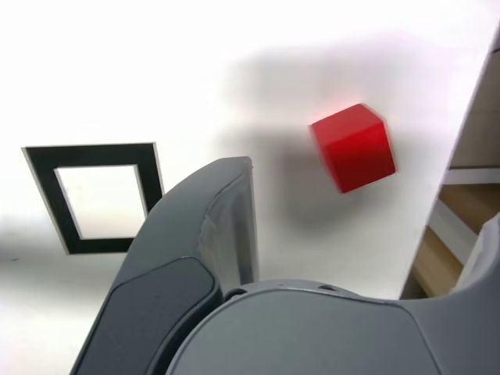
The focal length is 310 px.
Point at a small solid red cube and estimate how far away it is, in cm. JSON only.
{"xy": [351, 137], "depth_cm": 18.5}
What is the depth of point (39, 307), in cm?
31.1
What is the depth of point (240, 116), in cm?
21.7
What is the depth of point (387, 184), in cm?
25.0
